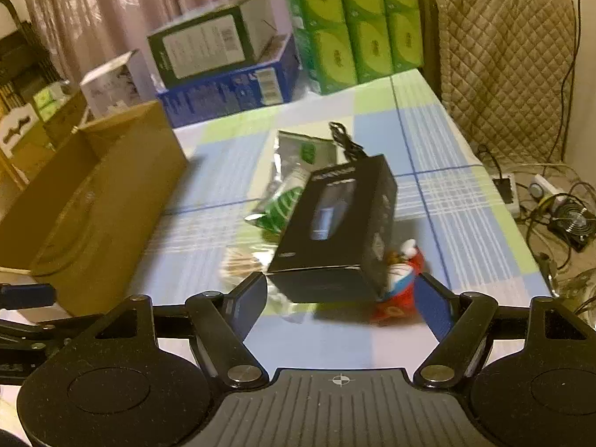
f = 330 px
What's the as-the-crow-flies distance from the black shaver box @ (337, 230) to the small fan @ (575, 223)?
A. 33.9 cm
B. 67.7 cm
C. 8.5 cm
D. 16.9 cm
B

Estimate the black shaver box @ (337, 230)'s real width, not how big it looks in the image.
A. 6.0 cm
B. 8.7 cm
B

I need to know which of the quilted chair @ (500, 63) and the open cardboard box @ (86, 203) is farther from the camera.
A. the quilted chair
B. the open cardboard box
A

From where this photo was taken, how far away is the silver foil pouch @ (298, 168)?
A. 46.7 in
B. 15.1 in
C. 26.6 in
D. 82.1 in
B

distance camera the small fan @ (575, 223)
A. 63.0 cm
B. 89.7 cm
A

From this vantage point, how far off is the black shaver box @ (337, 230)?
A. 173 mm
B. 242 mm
B

